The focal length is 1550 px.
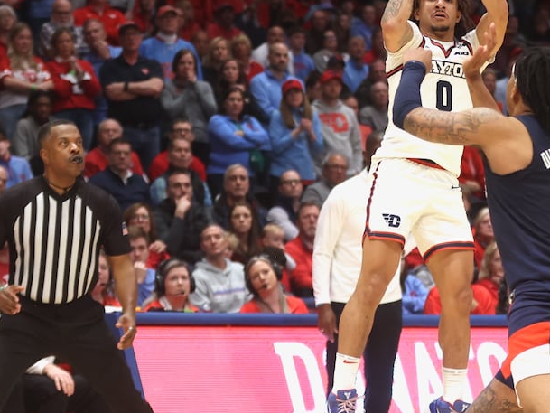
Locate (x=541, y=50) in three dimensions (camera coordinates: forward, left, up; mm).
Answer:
(6135, -1066, 628)

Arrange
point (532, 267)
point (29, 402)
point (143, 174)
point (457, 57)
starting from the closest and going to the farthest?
point (532, 267), point (457, 57), point (29, 402), point (143, 174)

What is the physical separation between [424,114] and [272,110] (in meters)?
9.17

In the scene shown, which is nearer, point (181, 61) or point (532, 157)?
point (532, 157)

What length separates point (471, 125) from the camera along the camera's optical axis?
19.4ft

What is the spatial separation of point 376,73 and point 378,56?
3.51ft

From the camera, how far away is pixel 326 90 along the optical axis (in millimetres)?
15280

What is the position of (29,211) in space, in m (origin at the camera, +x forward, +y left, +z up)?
(8.92, 1.37, -0.03)

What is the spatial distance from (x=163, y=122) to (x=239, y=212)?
2458 millimetres

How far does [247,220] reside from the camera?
12796mm

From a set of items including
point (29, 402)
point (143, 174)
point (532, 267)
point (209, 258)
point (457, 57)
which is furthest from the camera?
point (143, 174)

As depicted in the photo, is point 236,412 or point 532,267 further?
point 236,412

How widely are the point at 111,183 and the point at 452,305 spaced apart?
18.6ft

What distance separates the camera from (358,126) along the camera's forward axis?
15.5 metres

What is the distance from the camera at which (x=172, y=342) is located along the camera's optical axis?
34.8 ft

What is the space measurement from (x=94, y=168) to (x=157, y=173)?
23.9 inches

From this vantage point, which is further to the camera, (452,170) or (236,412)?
(236,412)

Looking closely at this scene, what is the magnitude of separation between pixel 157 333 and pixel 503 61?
9229 millimetres

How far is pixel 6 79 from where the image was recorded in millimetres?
13890

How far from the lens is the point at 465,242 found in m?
8.69

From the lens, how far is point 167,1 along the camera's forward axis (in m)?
16.9

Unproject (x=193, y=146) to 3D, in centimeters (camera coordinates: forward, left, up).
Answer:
(1504, 77, 57)

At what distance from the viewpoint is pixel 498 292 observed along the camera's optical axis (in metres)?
13.0
